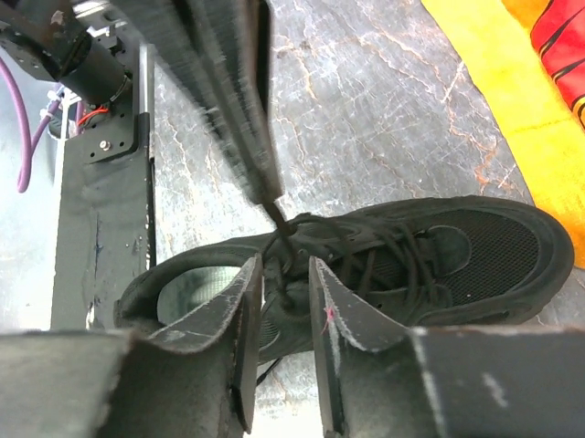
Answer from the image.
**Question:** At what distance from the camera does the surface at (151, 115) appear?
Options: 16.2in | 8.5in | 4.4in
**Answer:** 16.2in

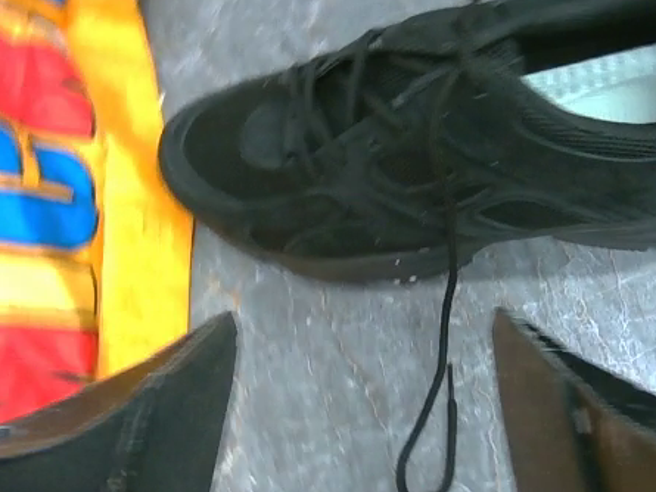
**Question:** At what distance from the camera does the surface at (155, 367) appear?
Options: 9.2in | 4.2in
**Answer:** 4.2in

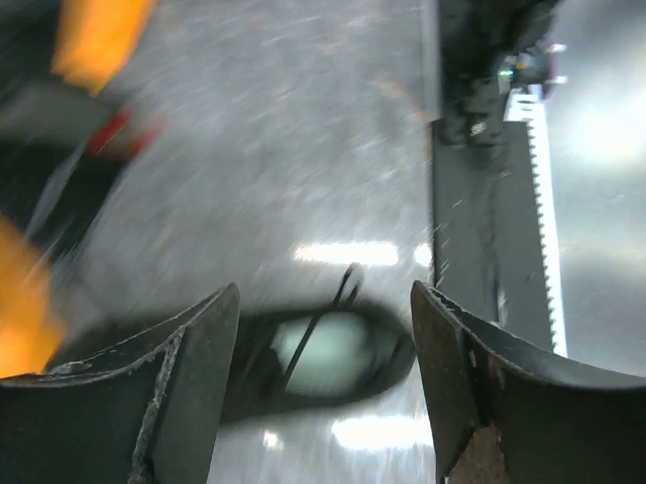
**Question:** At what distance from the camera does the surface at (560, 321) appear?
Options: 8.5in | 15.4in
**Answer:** 15.4in

